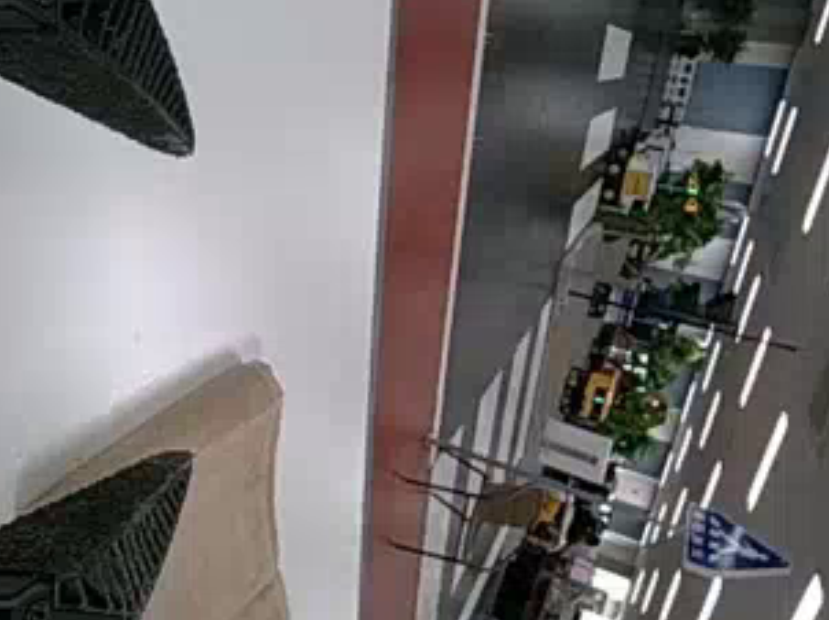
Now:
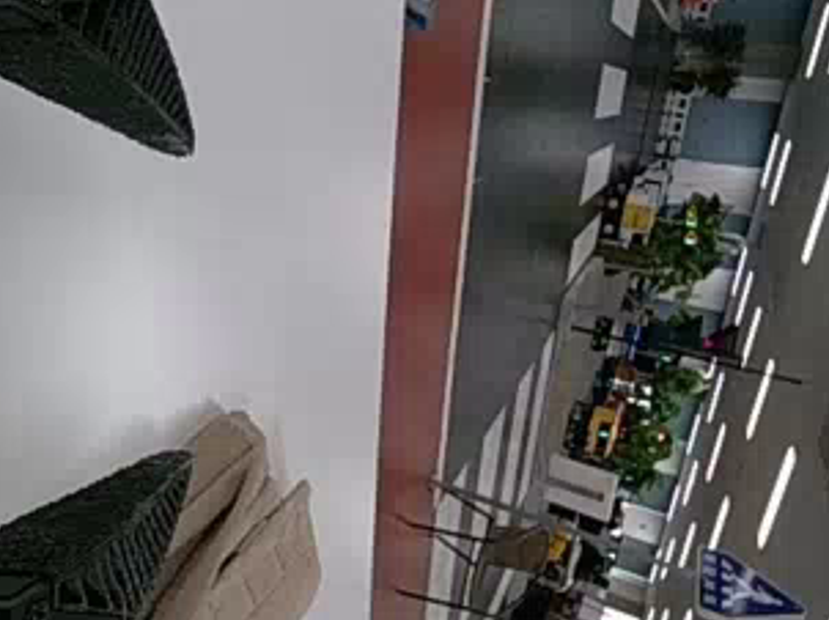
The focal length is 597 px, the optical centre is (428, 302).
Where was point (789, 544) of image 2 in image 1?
[777, 507]
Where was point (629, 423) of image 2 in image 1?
[625, 390]
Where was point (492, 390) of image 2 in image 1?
[489, 353]
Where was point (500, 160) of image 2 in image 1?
[500, 120]
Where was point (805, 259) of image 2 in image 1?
[805, 228]
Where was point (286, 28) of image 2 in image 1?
out of view
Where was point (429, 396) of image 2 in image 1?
[426, 356]
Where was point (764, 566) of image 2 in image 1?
[752, 525]
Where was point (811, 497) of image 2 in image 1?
[800, 462]
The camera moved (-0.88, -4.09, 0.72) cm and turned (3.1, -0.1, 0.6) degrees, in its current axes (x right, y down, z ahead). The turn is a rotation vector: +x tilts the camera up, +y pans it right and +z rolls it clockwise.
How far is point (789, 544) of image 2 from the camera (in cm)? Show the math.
Same point in image 1: (777, 507)
Lens distortion: small
Corrected for the turn = (777, 507) rotated by (-3.1, 0.1, -0.6) degrees = (788, 540)
Disparity in y = 540 − 544 = -4 px, too small to triangulate
Estimated depth ≈ 592.7 cm
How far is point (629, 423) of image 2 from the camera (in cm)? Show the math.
Same point in image 1: (625, 390)
Lens distortion: small
Corrected for the turn = (625, 390) rotated by (-3.1, 0.1, -0.6) degrees = (629, 421)
Disparity in y = 421 − 423 = -2 px, too small to triangulate
Estimated depth ≈ 1083.4 cm
